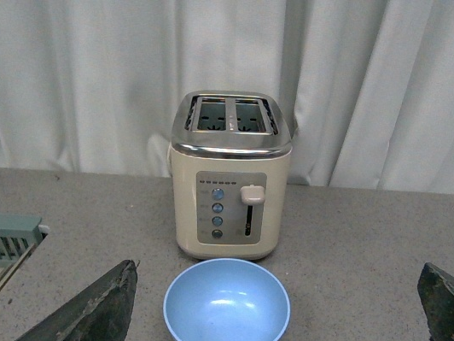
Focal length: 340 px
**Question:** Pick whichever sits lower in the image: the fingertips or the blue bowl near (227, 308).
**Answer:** the blue bowl near (227, 308)

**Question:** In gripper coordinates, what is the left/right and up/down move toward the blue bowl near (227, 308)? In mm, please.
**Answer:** left by 29 mm and down by 250 mm

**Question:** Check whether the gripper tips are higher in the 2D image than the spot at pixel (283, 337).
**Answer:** yes

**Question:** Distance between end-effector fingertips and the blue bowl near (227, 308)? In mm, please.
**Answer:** approx. 339 mm

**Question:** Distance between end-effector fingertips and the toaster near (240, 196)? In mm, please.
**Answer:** approx. 320 mm

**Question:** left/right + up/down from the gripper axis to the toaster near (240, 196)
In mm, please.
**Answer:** left by 13 mm and down by 129 mm

